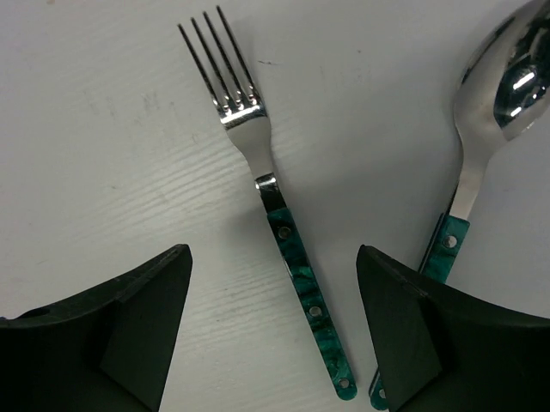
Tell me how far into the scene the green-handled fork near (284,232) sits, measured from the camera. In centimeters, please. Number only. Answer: 17.6
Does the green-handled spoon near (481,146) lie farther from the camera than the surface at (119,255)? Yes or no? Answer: no
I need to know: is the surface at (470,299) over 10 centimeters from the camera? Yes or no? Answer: no
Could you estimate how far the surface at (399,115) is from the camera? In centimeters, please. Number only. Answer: 17.1
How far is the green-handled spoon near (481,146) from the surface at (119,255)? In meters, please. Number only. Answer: 0.203
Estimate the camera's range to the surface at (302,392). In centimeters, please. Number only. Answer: 19.9
